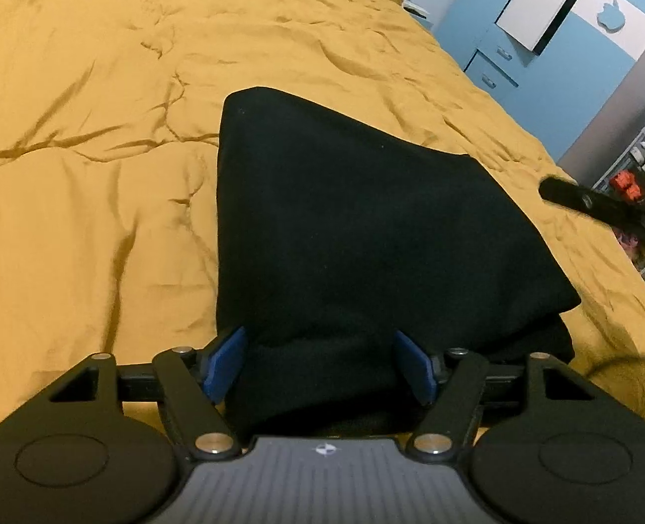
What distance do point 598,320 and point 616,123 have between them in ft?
4.940

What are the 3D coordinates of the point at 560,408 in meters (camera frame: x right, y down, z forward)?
(0.050, 0.031, 0.062)

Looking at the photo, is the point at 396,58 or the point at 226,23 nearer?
the point at 226,23

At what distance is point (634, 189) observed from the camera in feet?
3.908

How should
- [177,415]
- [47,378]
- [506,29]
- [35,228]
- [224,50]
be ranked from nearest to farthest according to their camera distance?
[177,415] → [47,378] → [35,228] → [224,50] → [506,29]

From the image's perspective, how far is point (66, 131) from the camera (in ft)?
0.658

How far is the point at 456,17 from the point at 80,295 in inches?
89.16

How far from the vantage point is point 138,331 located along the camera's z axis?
0.147m

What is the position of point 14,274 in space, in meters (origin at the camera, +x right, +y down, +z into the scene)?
(-0.147, 0.008, 0.133)

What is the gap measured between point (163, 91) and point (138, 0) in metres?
0.286

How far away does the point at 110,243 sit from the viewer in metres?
0.163

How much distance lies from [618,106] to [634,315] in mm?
1351

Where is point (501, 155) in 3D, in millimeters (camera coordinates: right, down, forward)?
(228, -133, 422)

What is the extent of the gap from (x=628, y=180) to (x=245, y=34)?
167.4 centimetres

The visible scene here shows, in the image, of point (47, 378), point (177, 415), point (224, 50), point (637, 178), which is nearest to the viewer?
point (177, 415)

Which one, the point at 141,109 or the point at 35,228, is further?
the point at 141,109

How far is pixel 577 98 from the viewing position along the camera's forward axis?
1152mm

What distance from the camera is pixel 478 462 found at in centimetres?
5.4

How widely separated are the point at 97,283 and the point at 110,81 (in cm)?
20.2

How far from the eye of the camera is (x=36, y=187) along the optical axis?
164 mm

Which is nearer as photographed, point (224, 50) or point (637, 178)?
point (224, 50)

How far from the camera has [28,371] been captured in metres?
0.115

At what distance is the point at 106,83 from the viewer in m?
0.245
